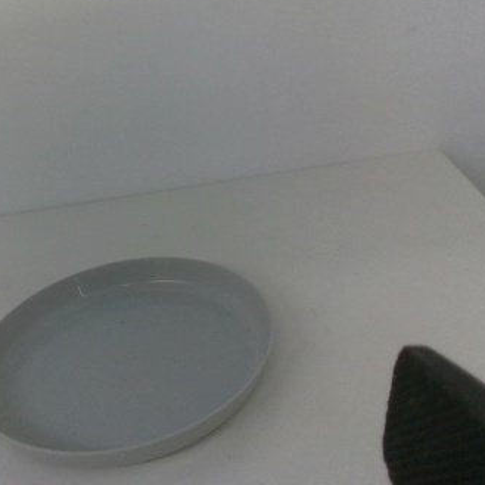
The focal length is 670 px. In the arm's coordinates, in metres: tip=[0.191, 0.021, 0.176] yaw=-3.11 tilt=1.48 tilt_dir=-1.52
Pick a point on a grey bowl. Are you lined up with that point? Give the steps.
Grey bowl: pixel (123, 358)
Spot straight below the gripper: below the image
Error right in the image ≈ -0.052 m
Error up in the image ≈ 0.247 m
Image right, in the arm's axes = (cos(yaw), sin(yaw)) = (cos(-3.11), sin(-3.11)) = (-1.000, -0.032)
Image up, in the arm's axes = (-sin(yaw), cos(yaw)) = (0.032, -1.000)
Move = error right × image right + error up × image up = -0.052 × (-1.000, -0.032) + 0.247 × (0.032, -1.000) = (0.060, -0.245) m
New position = tip + move = (0.191, 0.021) + (0.060, -0.245) = (0.251, -0.224) m
Distance to move = √(0.060² + (-0.245)²) = 0.252 m
Lined up (within 0.02 m)? 0.252 ≥ 0.02, so no
